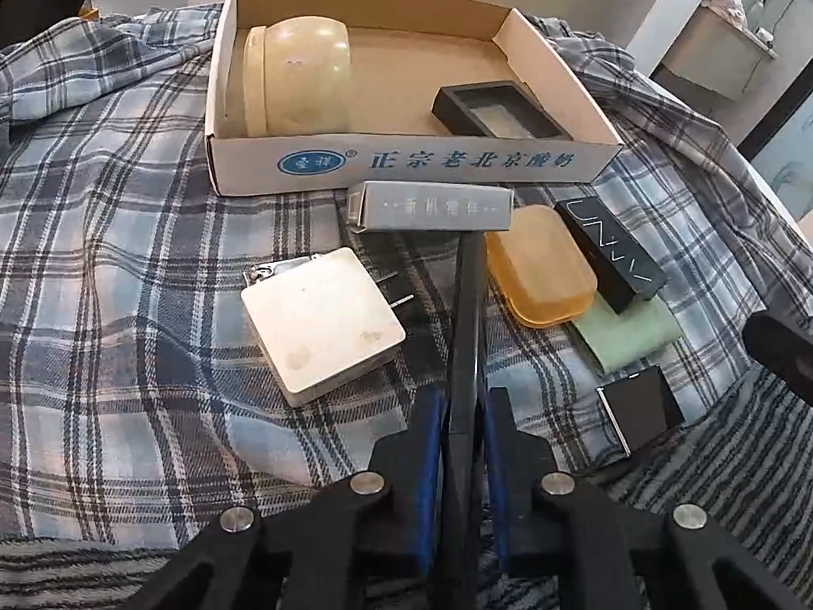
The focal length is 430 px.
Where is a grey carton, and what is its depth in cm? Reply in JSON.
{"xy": [433, 207], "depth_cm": 16.8}
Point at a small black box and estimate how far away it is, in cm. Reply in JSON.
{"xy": [642, 409], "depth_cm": 16.1}
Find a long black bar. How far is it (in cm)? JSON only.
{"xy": [464, 322], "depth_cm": 13.9}
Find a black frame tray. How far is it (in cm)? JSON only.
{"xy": [495, 109], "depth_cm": 28.4}
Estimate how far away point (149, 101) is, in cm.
19.8
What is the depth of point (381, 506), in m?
0.072
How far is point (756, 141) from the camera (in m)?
2.045
